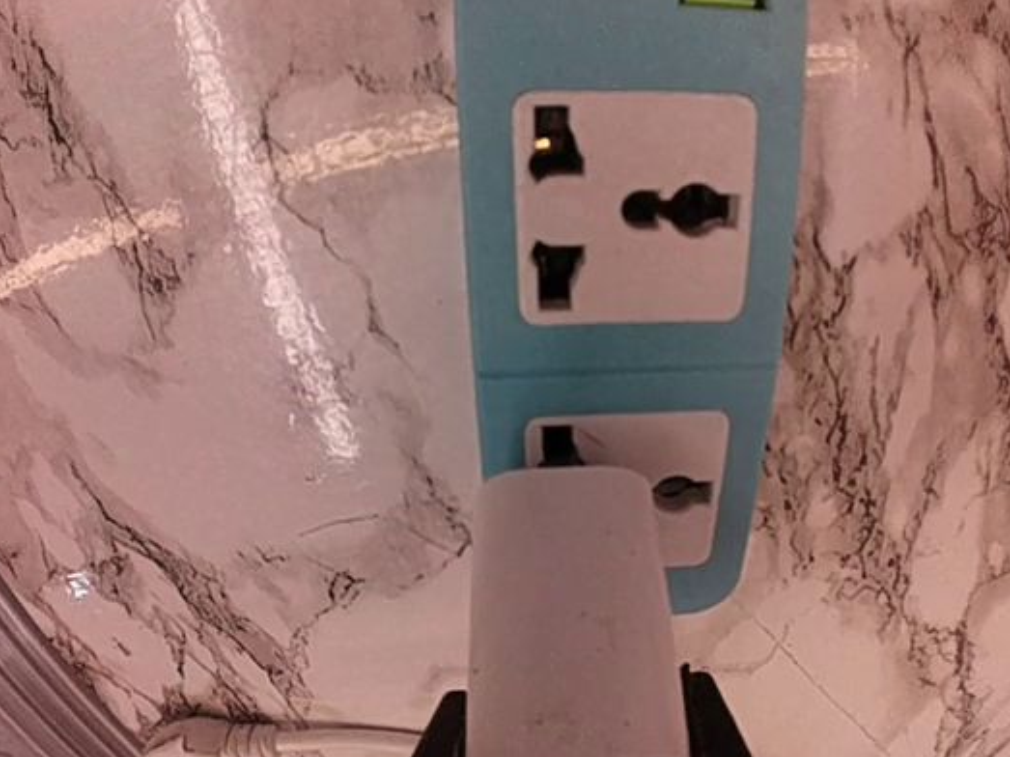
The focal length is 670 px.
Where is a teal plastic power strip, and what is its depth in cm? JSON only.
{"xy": [667, 8], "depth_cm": 7.8}
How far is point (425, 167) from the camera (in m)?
0.116
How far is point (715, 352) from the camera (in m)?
0.101
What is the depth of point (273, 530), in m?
0.153
